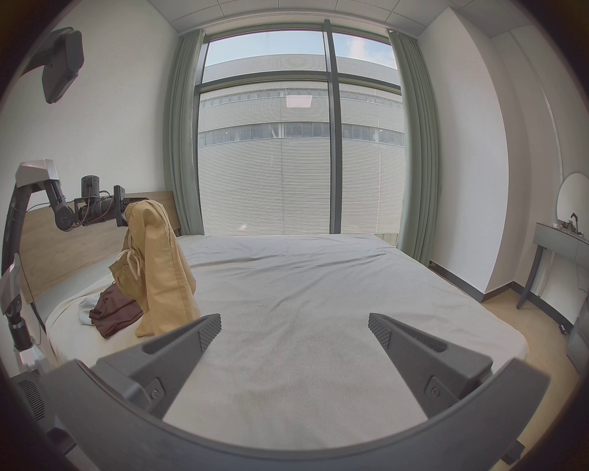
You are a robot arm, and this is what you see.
### Can you tell me whether pixel x=353, y=247 or pixel x=423, y=293 is closer to the camera?
Pixel x=423, y=293

### I want to know how far pixel x=281, y=219 is from the camera.
Around 158.1 centimeters

### Is distance camera to pixel x=390, y=296 smaller than 92 centimeters? Yes or no?
Yes

### Let me know the depth of pixel x=208, y=181.
Around 146.6 centimeters

